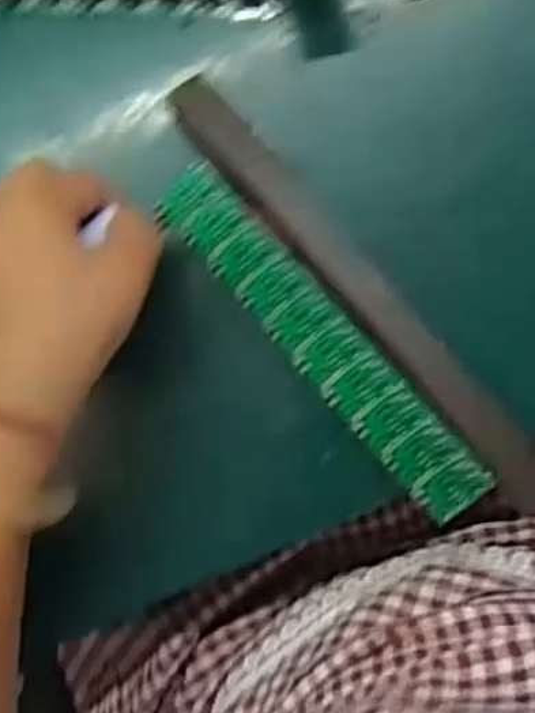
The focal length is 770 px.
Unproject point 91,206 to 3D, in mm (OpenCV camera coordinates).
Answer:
(-75, -64, 322)

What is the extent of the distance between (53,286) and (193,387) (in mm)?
108

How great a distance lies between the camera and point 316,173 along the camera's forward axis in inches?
13.12

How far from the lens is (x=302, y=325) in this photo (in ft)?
1.108

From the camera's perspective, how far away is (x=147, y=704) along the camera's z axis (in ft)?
1.364

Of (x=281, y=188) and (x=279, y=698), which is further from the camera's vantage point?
(x=279, y=698)

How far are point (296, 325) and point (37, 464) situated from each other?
0.408ft

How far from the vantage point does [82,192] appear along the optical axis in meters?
0.318

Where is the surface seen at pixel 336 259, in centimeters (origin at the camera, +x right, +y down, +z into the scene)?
(3.0, -4.2, 33.3)

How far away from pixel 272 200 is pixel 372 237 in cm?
4.6

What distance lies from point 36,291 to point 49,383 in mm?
33

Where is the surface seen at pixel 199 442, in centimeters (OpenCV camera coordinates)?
(-3.2, 4.1, 36.7)

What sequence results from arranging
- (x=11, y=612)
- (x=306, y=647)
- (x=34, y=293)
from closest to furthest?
(x=34, y=293)
(x=11, y=612)
(x=306, y=647)

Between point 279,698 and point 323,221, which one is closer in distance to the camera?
point 323,221

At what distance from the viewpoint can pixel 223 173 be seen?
336 millimetres

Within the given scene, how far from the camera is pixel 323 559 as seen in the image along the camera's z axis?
0.426m

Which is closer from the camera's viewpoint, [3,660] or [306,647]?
[3,660]

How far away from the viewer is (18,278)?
10.75 inches

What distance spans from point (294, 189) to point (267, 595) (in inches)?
8.78

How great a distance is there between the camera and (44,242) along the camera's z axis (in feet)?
0.915

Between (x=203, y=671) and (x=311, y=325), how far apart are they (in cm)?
20.5

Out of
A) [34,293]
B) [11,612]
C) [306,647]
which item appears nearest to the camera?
[34,293]

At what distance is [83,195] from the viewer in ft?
1.040
